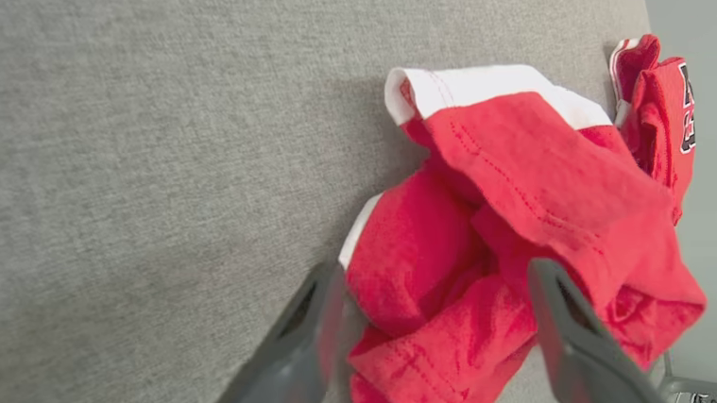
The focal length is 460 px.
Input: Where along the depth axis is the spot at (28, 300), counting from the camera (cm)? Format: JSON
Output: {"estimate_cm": 12.2}
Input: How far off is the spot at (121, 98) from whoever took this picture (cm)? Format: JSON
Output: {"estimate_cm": 14.2}
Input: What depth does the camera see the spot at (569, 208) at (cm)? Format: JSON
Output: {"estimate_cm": 15.1}
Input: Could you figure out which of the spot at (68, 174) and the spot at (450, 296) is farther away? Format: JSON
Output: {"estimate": "spot at (450, 296)"}
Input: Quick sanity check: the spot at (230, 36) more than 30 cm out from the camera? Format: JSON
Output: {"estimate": false}
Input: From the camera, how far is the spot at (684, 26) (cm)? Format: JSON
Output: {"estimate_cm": 99.3}
